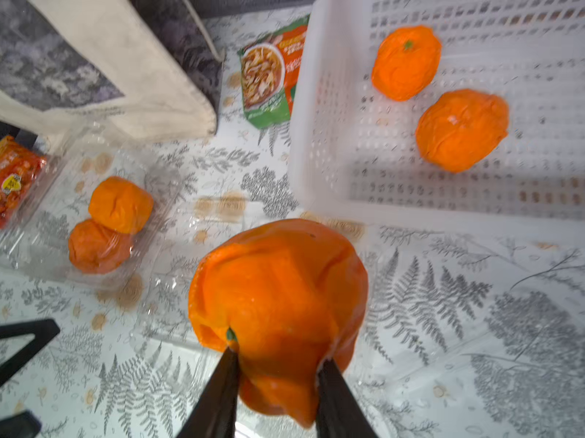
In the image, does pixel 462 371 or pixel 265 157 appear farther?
pixel 265 157

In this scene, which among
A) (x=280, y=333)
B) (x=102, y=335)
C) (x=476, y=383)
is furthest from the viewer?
(x=102, y=335)

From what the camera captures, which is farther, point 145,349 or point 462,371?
point 145,349

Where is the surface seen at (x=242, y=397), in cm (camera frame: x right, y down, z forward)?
(-1.8, 5.9, 8.5)

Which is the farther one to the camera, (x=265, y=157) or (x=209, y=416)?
(x=265, y=157)

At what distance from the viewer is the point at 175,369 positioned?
27.0cm

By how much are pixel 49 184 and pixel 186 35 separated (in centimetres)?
34.6

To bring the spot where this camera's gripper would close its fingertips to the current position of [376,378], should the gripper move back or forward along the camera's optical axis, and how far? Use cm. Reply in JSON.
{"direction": "forward", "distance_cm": 14.1}

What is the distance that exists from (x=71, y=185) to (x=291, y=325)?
0.50 metres

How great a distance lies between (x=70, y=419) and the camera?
0.901 feet

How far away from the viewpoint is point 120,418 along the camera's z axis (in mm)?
265

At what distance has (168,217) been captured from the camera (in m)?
0.33

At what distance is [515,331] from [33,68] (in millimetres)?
568

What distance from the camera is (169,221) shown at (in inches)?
13.02

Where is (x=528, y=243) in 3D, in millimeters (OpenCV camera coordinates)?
(217, 21, 247)

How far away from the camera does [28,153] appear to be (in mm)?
406

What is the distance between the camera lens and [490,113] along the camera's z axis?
0.22 m

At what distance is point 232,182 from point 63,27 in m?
0.23

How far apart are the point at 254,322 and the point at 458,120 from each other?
9.38 inches

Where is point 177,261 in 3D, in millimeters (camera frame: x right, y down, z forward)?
(-152, 52, 310)

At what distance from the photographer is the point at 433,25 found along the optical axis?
0.957ft

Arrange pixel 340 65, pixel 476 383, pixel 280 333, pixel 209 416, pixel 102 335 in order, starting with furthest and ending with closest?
pixel 102 335, pixel 340 65, pixel 476 383, pixel 280 333, pixel 209 416

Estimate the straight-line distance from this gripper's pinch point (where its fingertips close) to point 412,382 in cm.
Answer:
19.7

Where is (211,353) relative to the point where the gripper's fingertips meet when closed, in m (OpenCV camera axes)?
(-0.084, 0.090, 0.174)

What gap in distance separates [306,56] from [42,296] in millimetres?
473

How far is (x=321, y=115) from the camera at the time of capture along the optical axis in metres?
0.23

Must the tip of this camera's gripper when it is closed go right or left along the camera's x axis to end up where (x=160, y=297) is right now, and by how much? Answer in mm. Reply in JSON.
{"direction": "left", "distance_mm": 162}
